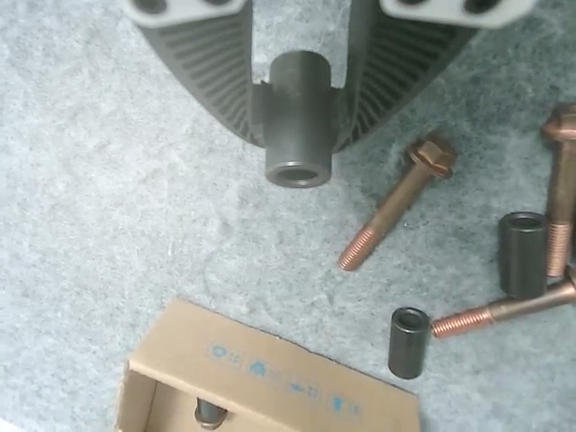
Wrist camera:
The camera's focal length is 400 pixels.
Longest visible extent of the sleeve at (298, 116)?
About 4.1 centimetres
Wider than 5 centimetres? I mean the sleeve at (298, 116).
No
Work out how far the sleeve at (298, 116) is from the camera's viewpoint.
About 11.7 centimetres
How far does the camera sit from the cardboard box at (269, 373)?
About 21.0 centimetres
